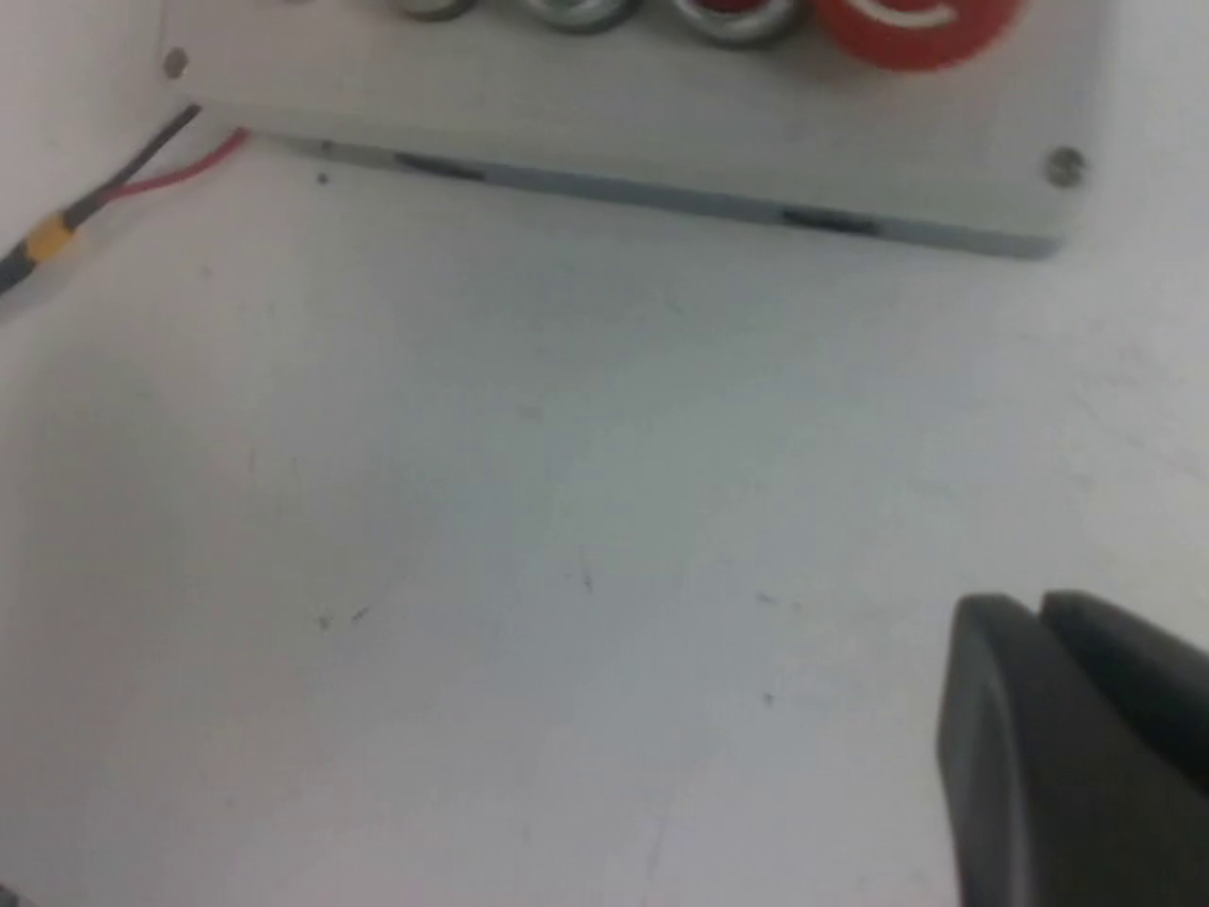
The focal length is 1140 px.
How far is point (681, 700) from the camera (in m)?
0.299
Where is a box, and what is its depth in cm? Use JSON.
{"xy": [624, 116], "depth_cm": 23.6}
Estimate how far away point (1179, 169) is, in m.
0.265
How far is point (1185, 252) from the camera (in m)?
0.264
